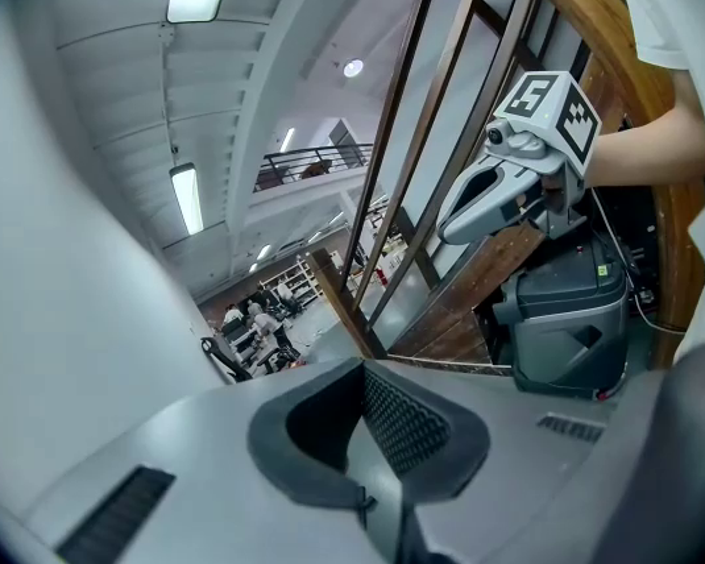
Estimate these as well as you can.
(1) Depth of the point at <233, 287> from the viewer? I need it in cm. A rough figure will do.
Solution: About 522 cm.
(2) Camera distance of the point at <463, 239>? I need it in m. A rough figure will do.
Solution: About 0.15 m.
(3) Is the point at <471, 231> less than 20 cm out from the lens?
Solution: Yes.
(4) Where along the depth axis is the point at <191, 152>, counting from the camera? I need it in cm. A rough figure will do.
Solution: About 126 cm.
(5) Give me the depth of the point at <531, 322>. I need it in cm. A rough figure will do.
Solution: About 66 cm.
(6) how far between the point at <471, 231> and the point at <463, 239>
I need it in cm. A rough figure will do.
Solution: About 1 cm.
